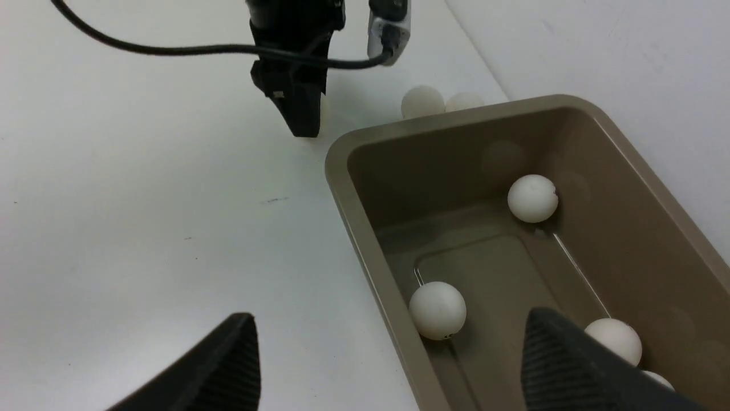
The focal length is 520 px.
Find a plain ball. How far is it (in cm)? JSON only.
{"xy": [437, 306], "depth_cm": 34.7}
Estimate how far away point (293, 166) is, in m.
0.438
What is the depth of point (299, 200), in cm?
41.9
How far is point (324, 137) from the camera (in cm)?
46.1
